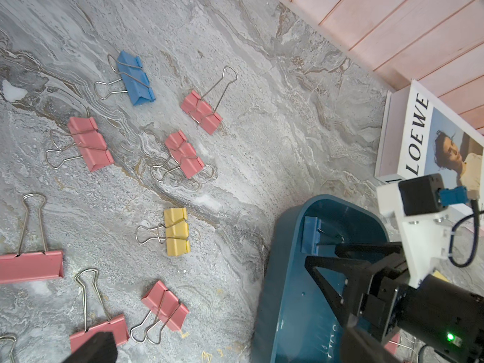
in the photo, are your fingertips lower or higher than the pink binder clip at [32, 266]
Lower
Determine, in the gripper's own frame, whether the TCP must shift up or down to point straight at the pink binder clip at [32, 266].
Down
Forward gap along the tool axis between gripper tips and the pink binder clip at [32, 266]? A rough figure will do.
Around 11 centimeters
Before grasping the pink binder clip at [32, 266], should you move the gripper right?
No
